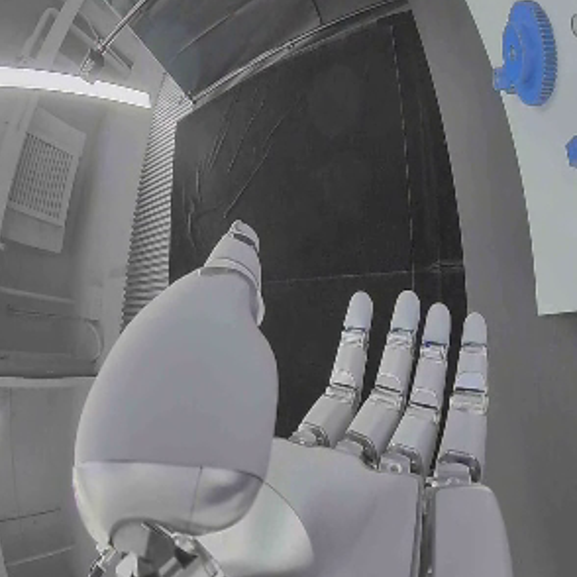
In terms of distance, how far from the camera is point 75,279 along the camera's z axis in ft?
6.346

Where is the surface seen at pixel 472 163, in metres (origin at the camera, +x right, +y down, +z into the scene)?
(0.278, -0.150, 0.333)

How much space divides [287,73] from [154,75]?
146.4 cm

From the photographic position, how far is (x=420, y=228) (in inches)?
27.79

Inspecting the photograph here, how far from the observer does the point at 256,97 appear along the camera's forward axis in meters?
1.080

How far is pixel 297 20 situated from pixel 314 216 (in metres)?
0.852

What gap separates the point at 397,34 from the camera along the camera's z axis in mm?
748

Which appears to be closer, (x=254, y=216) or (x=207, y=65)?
(x=254, y=216)

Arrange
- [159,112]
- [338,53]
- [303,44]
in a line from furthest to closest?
[159,112] > [303,44] > [338,53]

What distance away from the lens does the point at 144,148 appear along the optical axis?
5.358ft

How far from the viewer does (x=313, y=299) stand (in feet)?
2.956

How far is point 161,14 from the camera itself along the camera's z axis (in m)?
0.963

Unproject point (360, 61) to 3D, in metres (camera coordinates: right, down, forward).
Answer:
(0.266, -0.661, 0.826)

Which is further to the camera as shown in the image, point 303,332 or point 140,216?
point 140,216

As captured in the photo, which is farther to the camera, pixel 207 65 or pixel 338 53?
pixel 207 65

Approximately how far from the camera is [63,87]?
1.010m

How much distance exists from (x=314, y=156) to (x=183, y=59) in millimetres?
945

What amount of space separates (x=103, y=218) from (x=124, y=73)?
1272 mm

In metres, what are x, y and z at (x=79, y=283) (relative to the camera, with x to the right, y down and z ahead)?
(-1.865, -0.039, 1.948)

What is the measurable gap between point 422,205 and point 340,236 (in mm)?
272

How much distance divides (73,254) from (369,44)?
98.54 inches

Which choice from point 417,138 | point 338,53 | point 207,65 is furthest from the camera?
point 207,65

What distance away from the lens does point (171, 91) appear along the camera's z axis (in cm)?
154.6
